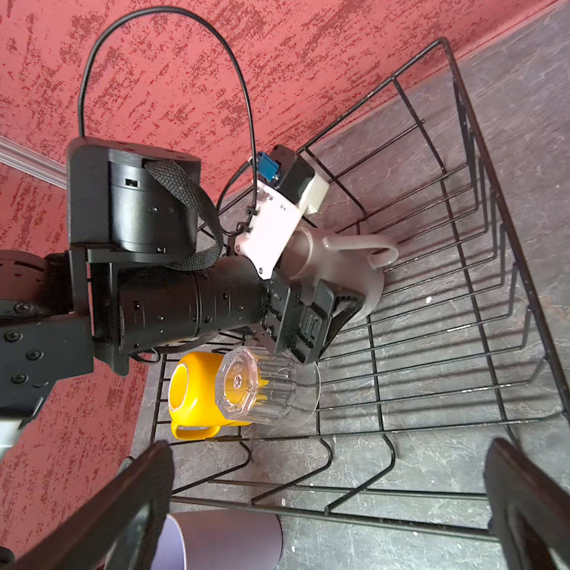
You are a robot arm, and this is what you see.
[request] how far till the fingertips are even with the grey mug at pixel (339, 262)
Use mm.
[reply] 210
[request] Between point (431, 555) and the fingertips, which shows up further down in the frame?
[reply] point (431, 555)
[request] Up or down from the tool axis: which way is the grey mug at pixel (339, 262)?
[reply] down
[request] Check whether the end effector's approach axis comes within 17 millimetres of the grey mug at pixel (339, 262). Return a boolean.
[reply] false
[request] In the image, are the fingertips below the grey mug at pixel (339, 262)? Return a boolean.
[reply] true
